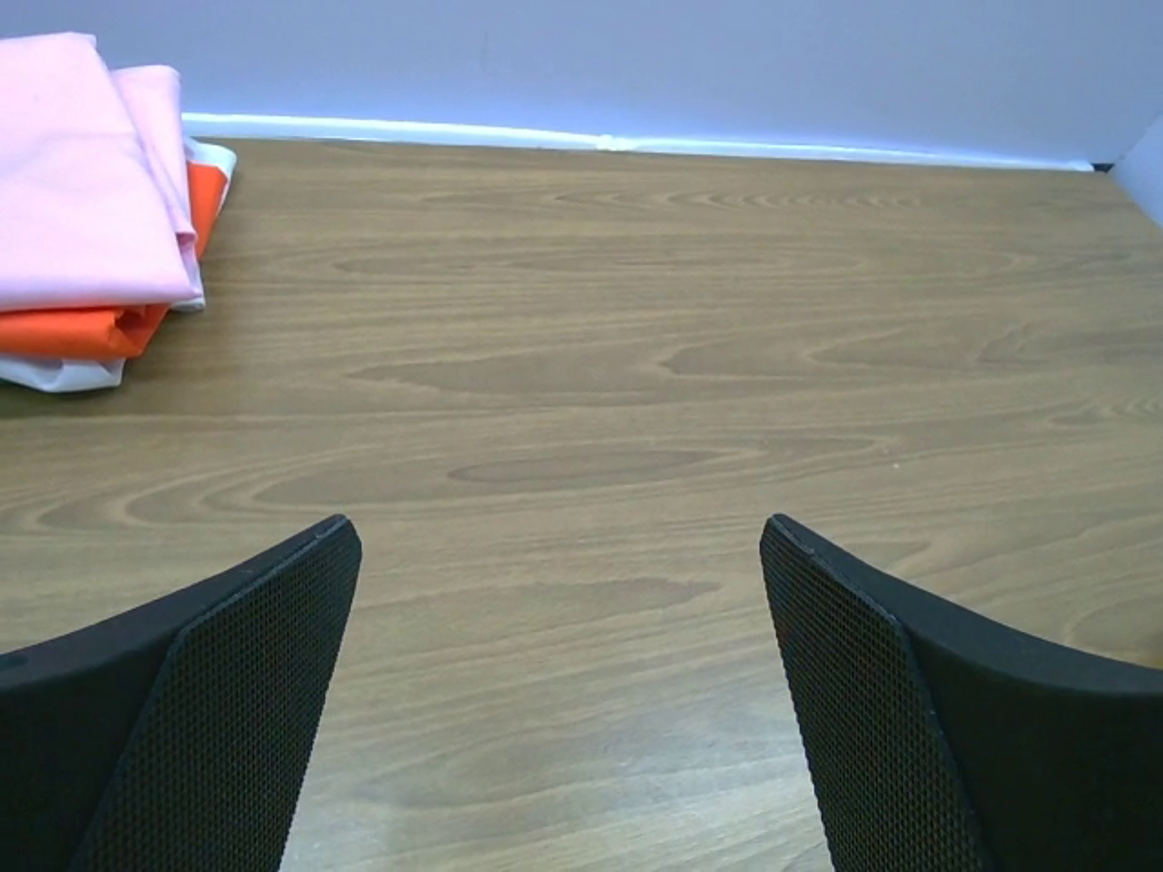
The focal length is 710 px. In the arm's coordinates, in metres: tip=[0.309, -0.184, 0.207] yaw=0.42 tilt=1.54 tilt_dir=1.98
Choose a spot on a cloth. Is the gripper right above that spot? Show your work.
Cloth: pixel (86, 226)
Where the gripper would land: (491, 767)
Error right in the picture ≈ -0.214 m
Error up in the picture ≈ 0.210 m
Picture right, in the arm's axes = (cos(yaw), sin(yaw)) = (cos(0.42), sin(0.42)) = (0.913, 0.408)
Picture up, in the arm's axes = (-sin(yaw), cos(yaw)) = (-0.408, 0.913)
Move = error right · picture right + error up · picture up = -0.214 · (0.913, 0.408) + 0.210 · (-0.408, 0.913) = (-0.281, 0.104) m
Target = tip + move = (0.309, -0.184) + (-0.281, 0.104) = (0.028, -0.080) m
Length of the move = √((-0.281)² + 0.104²) = 0.300 m
Lined up (within 0.02 m)? 0.300 ≥ 0.02, so no
